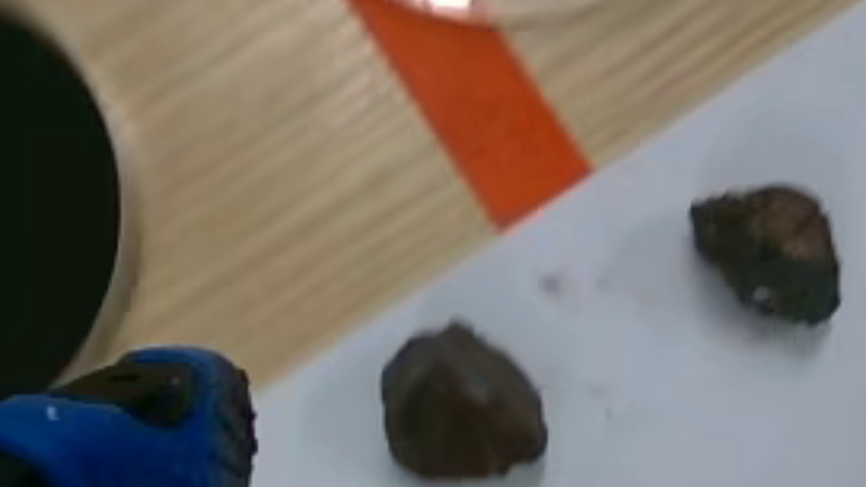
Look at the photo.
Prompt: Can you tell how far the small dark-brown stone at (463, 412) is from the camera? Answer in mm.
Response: 199

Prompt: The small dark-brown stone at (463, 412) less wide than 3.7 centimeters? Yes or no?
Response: Yes

